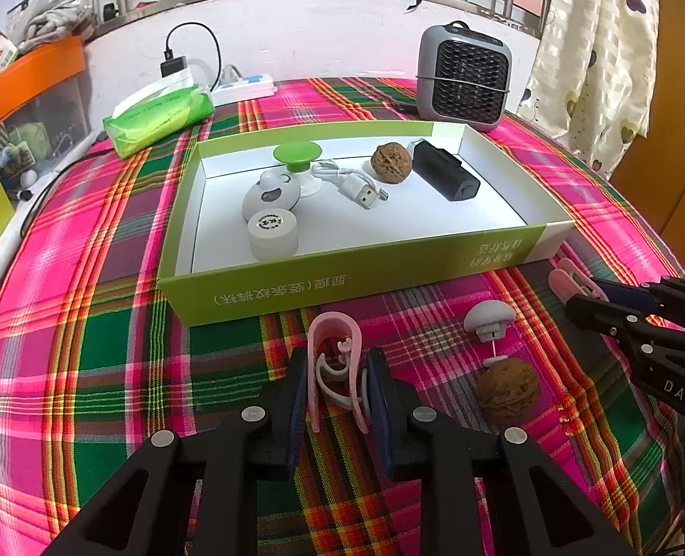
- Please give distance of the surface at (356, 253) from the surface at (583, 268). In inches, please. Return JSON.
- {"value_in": 7.4}
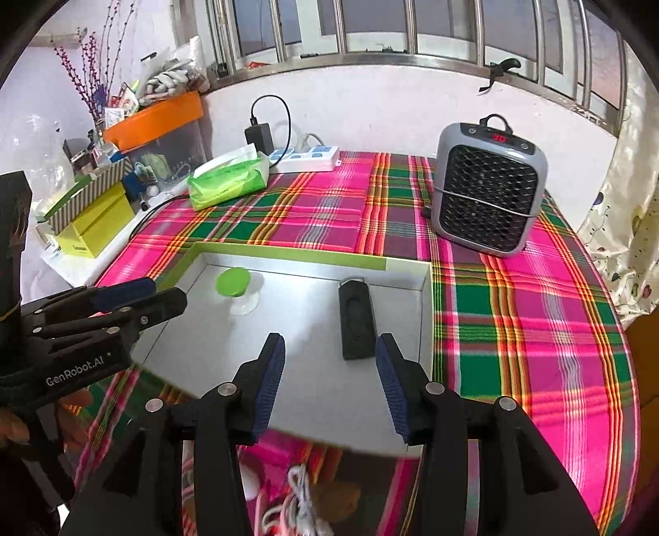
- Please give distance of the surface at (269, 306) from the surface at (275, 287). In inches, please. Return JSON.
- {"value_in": 0.9}
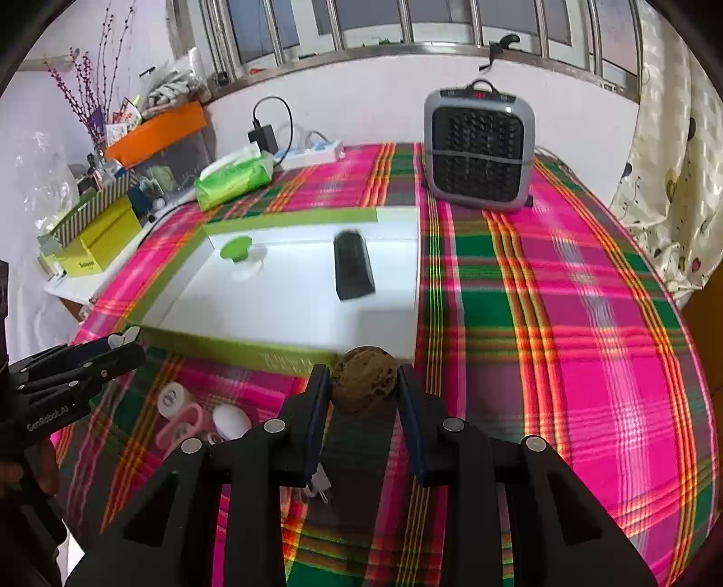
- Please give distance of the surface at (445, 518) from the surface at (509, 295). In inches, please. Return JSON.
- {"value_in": 6.3}
